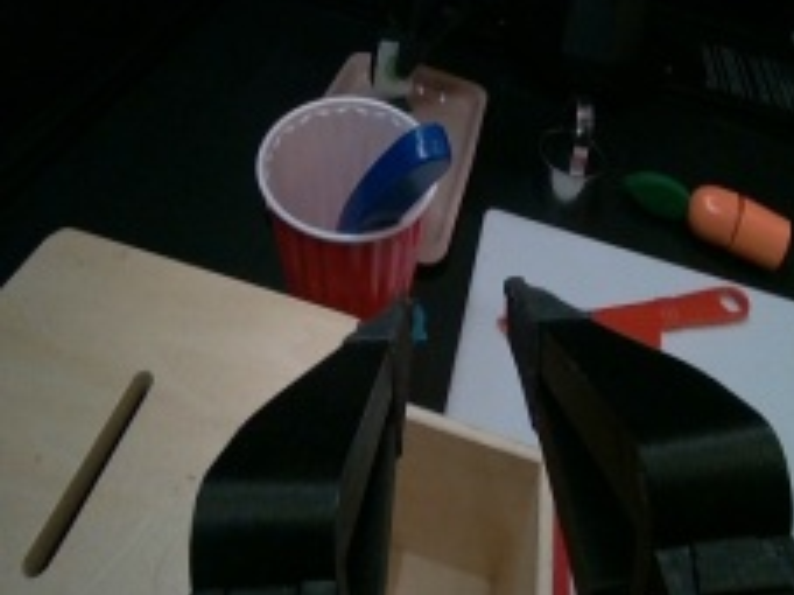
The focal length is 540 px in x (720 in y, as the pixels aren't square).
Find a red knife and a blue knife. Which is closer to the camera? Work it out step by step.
Red knife: pixel (655, 316), depth ≈ 36.3 cm
Blue knife: pixel (407, 162), depth ≈ 21.4 cm
Depths: 21.4 < 36.3
Answer: blue knife
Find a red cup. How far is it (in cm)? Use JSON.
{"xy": [348, 271], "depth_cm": 25.7}
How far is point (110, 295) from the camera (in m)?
0.21
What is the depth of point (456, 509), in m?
0.23
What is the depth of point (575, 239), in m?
0.41
